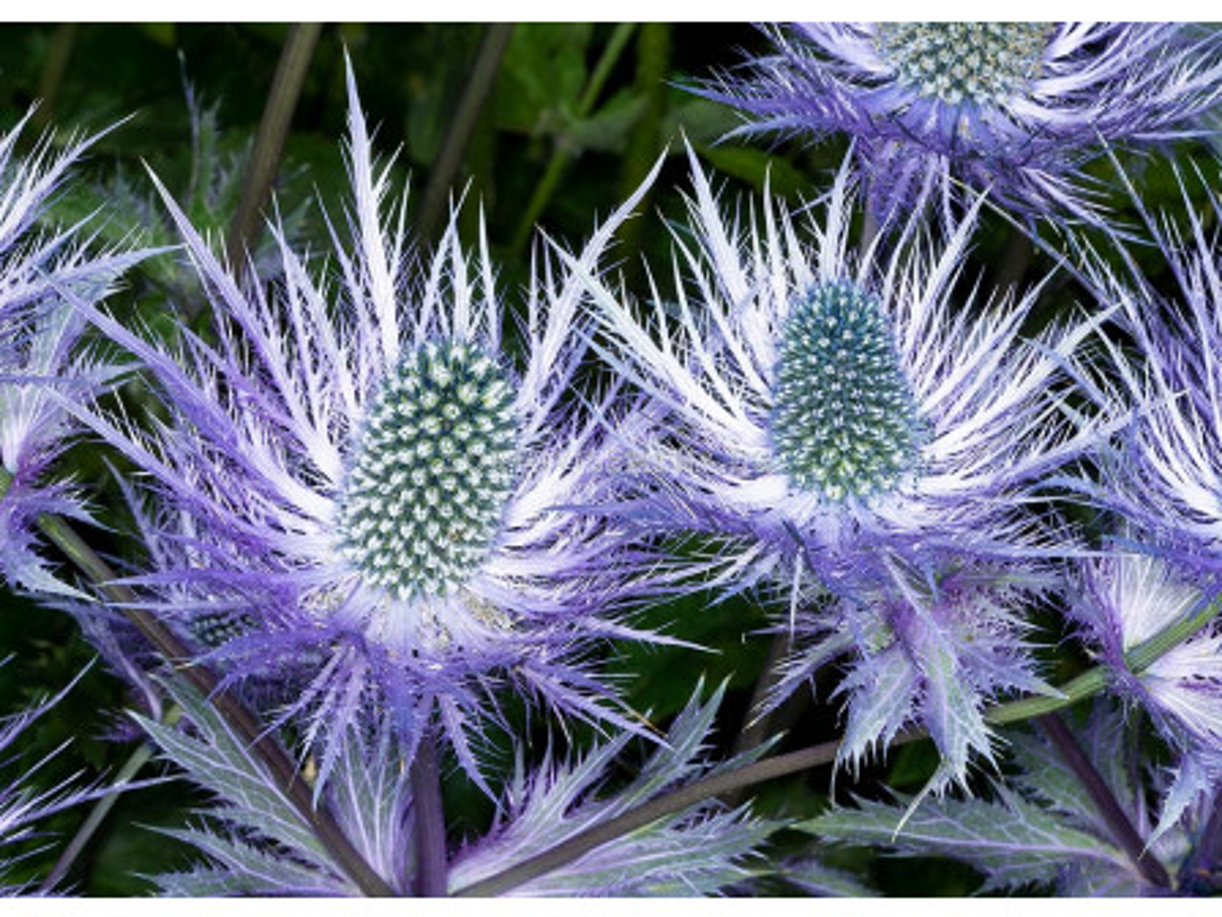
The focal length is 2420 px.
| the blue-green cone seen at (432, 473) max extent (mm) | 33 |
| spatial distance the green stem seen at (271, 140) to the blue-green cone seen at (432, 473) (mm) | 75 |
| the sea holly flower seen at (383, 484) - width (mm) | 84 |
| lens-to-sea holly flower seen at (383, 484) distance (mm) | 314 |
